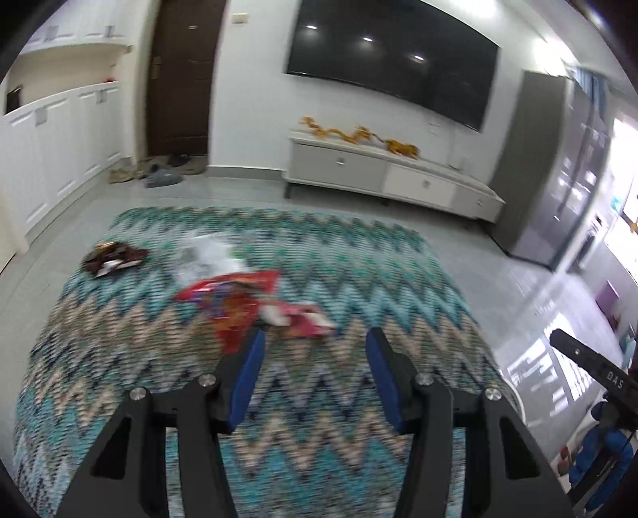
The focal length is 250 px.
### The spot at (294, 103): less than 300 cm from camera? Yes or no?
yes

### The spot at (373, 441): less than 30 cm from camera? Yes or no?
yes

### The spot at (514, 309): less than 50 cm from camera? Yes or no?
no

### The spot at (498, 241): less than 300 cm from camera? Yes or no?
yes

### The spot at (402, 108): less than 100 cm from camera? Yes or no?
no

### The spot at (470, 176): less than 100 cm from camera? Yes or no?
no

